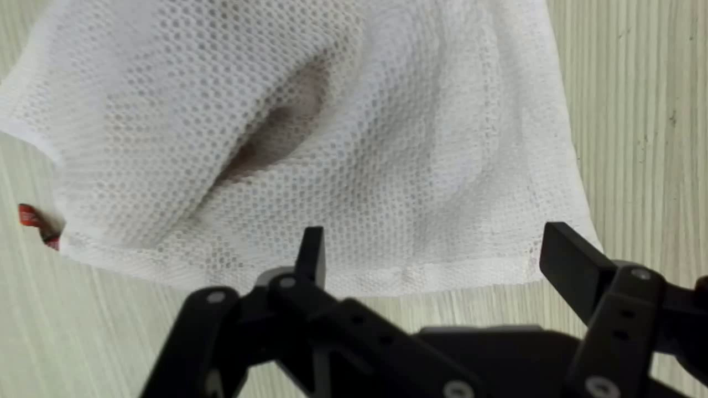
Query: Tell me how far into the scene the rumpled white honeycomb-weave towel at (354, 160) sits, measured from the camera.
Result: about 214 mm
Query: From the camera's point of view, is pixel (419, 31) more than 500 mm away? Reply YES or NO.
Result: NO
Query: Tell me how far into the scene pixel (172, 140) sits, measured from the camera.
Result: about 194 mm
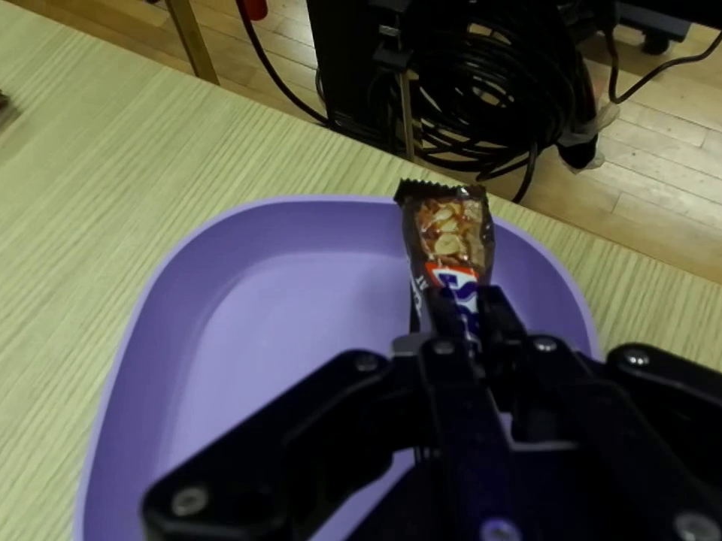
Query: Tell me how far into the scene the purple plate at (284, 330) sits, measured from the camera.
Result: about 245 mm
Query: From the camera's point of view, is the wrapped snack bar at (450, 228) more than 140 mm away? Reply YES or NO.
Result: YES
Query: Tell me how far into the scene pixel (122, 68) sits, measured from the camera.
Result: about 322 mm
